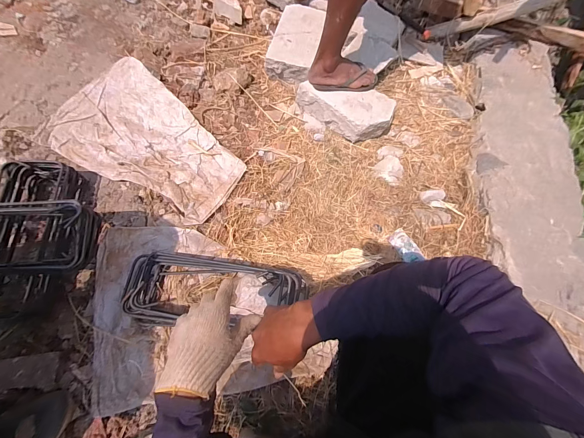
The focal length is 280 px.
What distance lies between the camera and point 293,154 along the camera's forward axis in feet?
3.081

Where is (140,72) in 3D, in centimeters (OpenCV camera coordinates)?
(-55.7, -54.1, 103.5)

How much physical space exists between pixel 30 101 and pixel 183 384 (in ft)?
4.038

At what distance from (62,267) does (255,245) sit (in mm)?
451

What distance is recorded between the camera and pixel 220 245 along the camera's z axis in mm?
828

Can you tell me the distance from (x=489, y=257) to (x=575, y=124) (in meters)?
1.134

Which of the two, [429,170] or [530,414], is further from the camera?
[429,170]

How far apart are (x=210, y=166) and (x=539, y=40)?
157.3cm

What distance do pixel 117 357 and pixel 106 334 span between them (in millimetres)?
66

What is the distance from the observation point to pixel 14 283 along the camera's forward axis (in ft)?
2.617

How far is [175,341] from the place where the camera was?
365 mm

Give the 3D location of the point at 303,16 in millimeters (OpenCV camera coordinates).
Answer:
(45, -809, 1123)

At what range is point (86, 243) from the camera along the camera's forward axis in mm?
674

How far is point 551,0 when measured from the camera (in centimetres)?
110.1

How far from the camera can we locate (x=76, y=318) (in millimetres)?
751

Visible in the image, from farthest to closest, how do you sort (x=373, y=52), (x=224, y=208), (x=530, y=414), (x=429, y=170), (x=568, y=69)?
1. (x=568, y=69)
2. (x=373, y=52)
3. (x=429, y=170)
4. (x=224, y=208)
5. (x=530, y=414)

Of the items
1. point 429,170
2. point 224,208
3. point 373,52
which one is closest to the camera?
point 224,208

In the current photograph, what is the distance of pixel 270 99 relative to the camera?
1055 mm

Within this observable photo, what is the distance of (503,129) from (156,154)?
1.239 metres

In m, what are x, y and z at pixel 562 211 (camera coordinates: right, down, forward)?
(0.897, -0.024, 0.930)

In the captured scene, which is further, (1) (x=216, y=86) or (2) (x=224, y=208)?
(1) (x=216, y=86)

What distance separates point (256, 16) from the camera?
1.270 m

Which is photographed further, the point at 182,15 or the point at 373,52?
the point at 182,15
